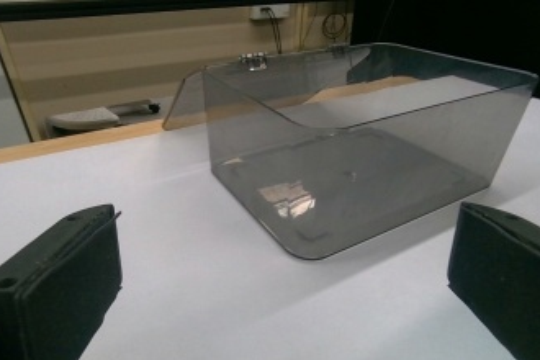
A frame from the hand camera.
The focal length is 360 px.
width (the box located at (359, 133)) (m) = 0.252
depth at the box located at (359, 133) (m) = 0.197
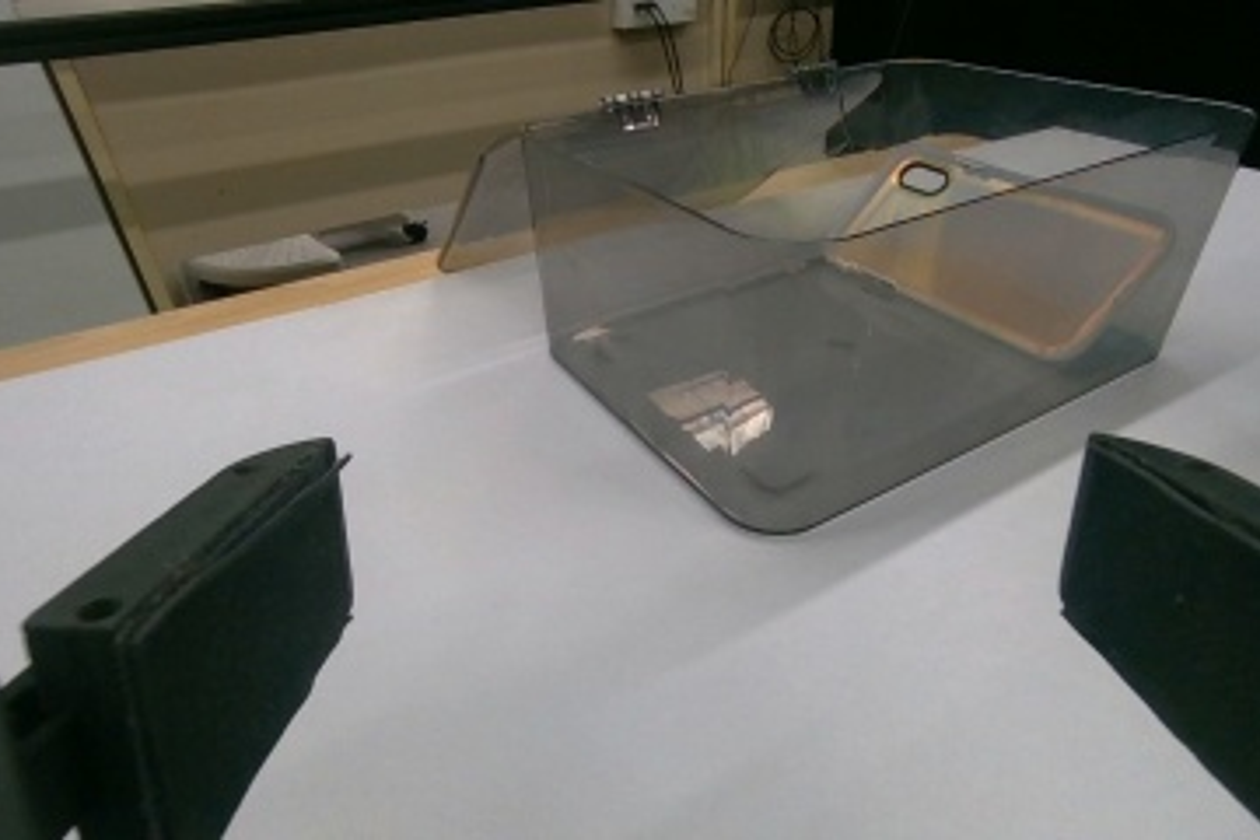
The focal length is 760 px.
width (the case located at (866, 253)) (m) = 0.255
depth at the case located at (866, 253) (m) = 0.192
